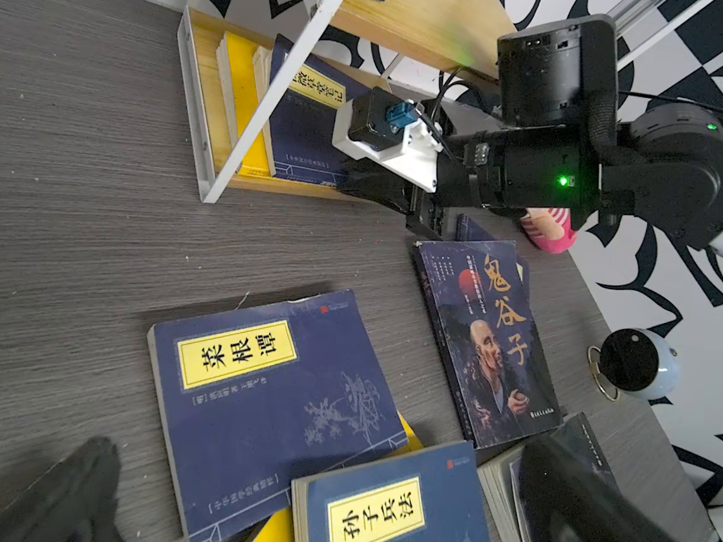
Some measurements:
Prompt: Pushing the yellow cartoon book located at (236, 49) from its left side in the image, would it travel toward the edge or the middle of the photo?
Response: the middle

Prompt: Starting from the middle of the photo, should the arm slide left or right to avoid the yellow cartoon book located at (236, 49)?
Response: right

